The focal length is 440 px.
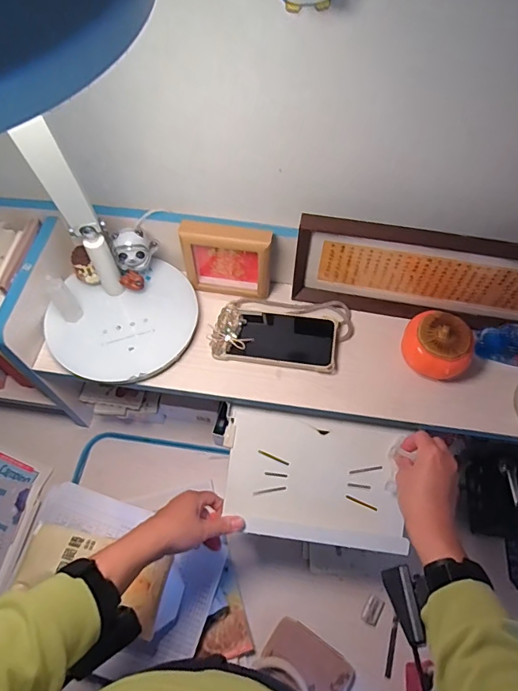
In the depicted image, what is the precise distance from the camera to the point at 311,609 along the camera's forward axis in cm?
65.2

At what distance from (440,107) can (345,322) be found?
10.91 inches

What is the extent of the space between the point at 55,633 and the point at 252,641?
1.197ft

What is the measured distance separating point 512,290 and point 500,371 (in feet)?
0.356

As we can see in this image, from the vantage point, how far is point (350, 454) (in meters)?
0.572

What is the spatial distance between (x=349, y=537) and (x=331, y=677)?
21.6cm

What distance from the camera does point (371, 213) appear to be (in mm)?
598

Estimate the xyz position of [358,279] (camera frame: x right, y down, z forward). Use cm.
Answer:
(13.8, -9.1, 61.2)

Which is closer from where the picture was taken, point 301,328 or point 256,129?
point 256,129

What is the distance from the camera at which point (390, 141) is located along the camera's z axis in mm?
526

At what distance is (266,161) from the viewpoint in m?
0.535

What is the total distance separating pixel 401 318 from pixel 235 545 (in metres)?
0.435

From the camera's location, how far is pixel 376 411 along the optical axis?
1.874ft

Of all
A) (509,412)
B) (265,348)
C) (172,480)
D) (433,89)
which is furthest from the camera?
(265,348)

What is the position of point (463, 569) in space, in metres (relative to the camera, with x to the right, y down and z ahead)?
(0.194, 0.212, 0.408)

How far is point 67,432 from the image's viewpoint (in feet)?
2.533

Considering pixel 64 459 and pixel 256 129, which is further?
pixel 64 459

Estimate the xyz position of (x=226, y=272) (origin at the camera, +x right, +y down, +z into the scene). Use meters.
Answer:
(-0.047, -0.105, 0.647)

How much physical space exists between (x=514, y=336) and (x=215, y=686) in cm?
52.8

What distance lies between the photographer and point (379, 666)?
0.616 metres

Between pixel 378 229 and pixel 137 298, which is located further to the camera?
pixel 137 298

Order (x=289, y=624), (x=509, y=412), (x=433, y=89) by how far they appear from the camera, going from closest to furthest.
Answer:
(x=433, y=89)
(x=509, y=412)
(x=289, y=624)

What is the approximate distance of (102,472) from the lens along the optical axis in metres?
0.759
